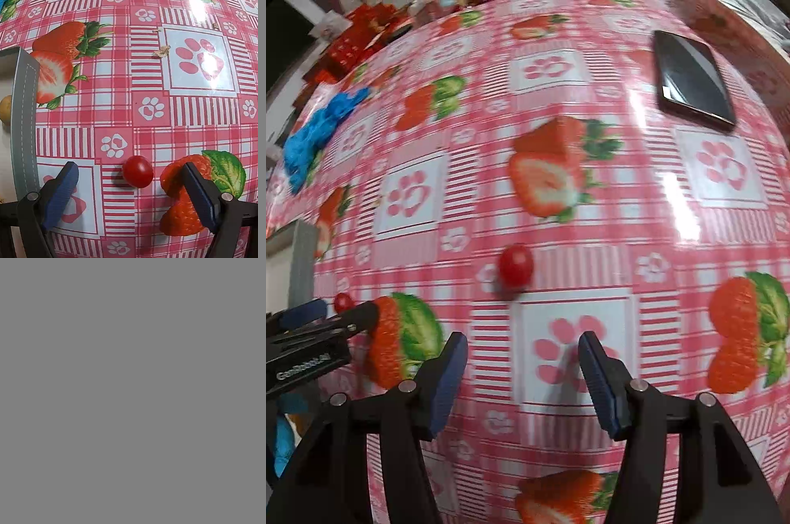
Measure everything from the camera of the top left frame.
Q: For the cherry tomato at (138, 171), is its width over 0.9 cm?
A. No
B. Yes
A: B. Yes
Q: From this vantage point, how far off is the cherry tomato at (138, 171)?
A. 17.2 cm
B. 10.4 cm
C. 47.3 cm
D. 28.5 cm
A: B. 10.4 cm
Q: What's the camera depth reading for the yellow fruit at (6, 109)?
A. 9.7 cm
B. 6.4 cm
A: A. 9.7 cm
